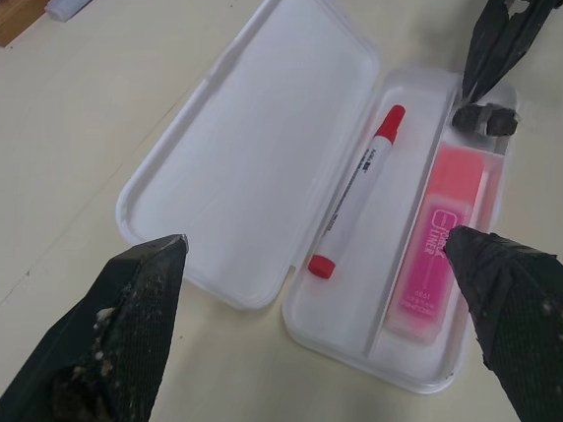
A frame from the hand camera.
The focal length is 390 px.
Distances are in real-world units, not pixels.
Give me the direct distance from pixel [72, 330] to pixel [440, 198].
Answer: About 19.2 cm.
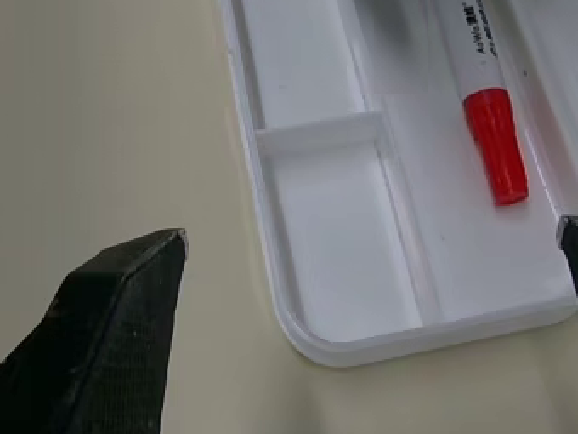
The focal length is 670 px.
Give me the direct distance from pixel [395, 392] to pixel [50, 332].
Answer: About 11.6 cm.
